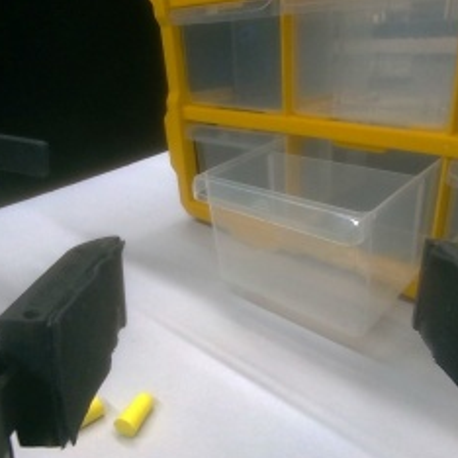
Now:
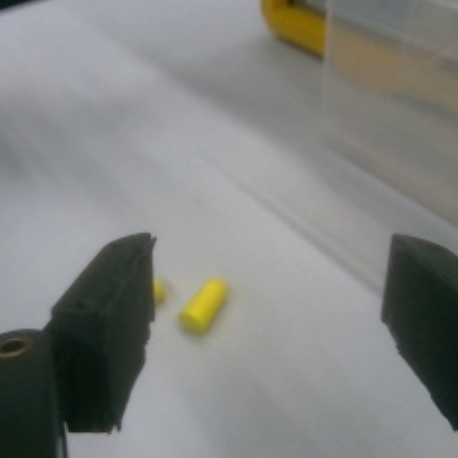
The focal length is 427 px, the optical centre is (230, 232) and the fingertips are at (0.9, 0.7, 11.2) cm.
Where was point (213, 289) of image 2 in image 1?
[143, 400]
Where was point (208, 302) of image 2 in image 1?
[138, 410]
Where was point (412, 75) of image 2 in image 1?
[283, 237]
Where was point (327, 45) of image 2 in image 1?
[214, 220]
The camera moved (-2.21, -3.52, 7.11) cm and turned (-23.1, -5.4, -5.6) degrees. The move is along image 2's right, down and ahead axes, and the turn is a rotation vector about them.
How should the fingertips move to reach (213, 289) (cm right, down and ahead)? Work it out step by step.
In image 1: (143, 400)
Lens distortion: small
Corrected for the turn = (143, 400) rotated by (23.1, 5.4, 5.6) degrees = (182, 212)
Shift in y = 212 − 289 = -77 px
Pixels from centre = 212 − 232 = -20 px
Depth = (focal length × move down − pixels from centre × move ahead) / shift = (427 × (-3.52) − (-20) × 7.11) / (-77) = (-1503.04 − (-142.2)) / (-77) = -1360.84 / (-77) = 17.7 cm
Right of the camera = (x − centre x) × depth / focal length = (213 − 230) × 17.7 / 427 = -0.7 cm
Down from the camera = (y − centre y) × depth / focal length = (289 − 232) × 17.7 / 427 = 2.4 cm
Offset = (right, down, depth) − fingertips = (-0.7, 2.4, 17.7) − (0.9, 0.7, 11.2) = (-1.6, 1.7, 6.5) cm
Between the fingers? no
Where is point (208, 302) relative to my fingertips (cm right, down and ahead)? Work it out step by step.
In image 1: (138, 410)
Lens distortion: small
Corrected for the turn = (138, 410) rotated by (23.1, 5.4, 5.6) degrees = (178, 221)
Shift in y = 221 − 302 = -81 px
Pixels from centre = 221 − 232 = -11 px
Depth = (focal length × move down − pixels from centre × move ahead) / shift = (427 × (-3.52) − (-11) × 7.11) / (-81) = (-1503.04 − (-78.21)) / (-81) = -1424.83 / (-81) = 17.6 cm
Right of the camera = (x − centre x) × depth / focal length = (208 − 230) × 17.6 / 427 = -0.9 cm
Down from the camera = (y − centre y) × depth / focal length = (302 − 232) × 17.6 / 427 = 2.9 cm
Offset = (right, down, depth) − fingertips = (-0.9, 2.9, 17.6) − (0.9, 0.7, 11.2) = (-1.8, 2.2, 6.4) cm
Between the fingers? no
